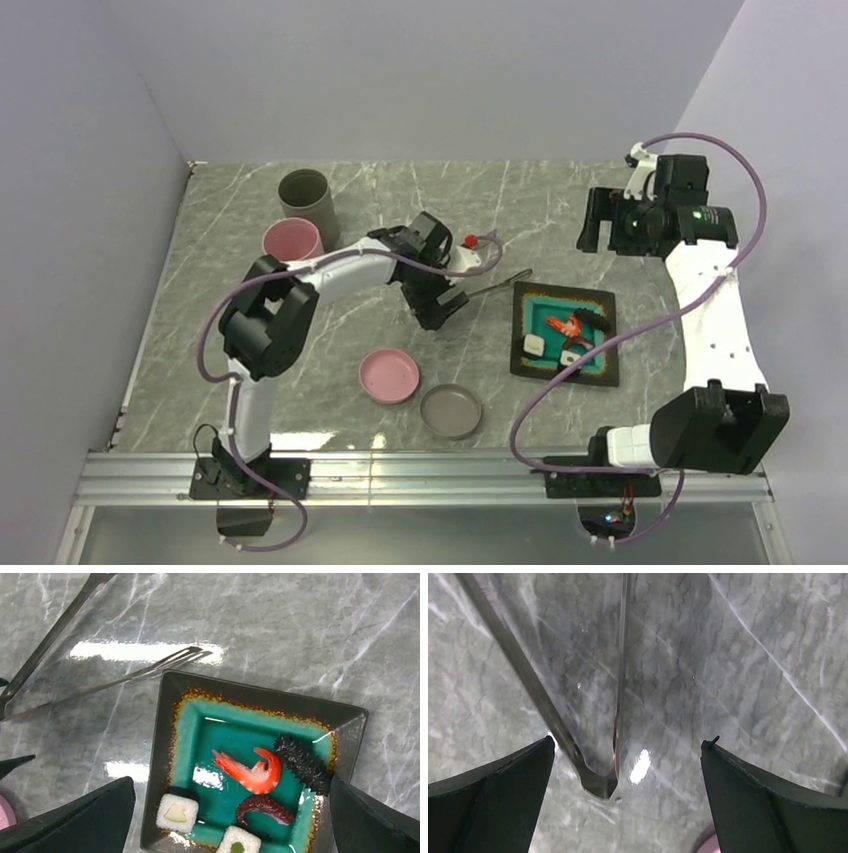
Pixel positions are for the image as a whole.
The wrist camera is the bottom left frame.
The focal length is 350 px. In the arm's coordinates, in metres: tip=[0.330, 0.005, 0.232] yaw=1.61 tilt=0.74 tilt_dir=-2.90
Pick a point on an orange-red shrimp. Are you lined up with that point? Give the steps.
Orange-red shrimp: pixel (254, 768)
Where the gripper would land if it went straight down: (276, 729)
Offset right in the picture: about -0.022 m
Offset up in the picture: about -0.041 m
Picture right, in the arm's axes = (cos(yaw), sin(yaw)) = (cos(1.61), sin(1.61)) = (-0.039, 0.999)
Picture up, in the arm's axes = (-sin(yaw), cos(yaw)) = (-0.999, -0.039)
Move = offset right * picture right + offset up * picture up = -0.022 * (-0.039, 0.999) + (-0.041) * (-0.999, -0.039) = (0.042, -0.020) m
New position = tip + move = (0.330, 0.005) + (0.042, -0.020) = (0.372, -0.015) m
Length of the move = sqrt(0.042^2 + (-0.020)^2) = 0.047 m
Lined up (within 0.02 m)? 0.047 >= 0.02, so no
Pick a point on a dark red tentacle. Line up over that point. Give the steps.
Dark red tentacle: pixel (263, 810)
Where the gripper would land if it went straight down: (276, 729)
Offset right in the picture: about -0.011 m
Offset up in the picture: about -0.084 m
Picture right, in the arm's axes = (cos(yaw), sin(yaw)) = (cos(1.61), sin(1.61)) = (-0.039, 0.999)
Picture up, in the arm's axes = (-sin(yaw), cos(yaw)) = (-0.999, -0.039)
Move = offset right * picture right + offset up * picture up = -0.011 * (-0.039, 0.999) + (-0.084) * (-0.999, -0.039) = (0.084, -0.008) m
New position = tip + move = (0.330, 0.005) + (0.084, -0.008) = (0.414, -0.003) m
Length of the move = sqrt(0.084^2 + (-0.008)^2) = 0.084 m
Lined up already (within 0.02 m)? 0.084 >= 0.02, so no
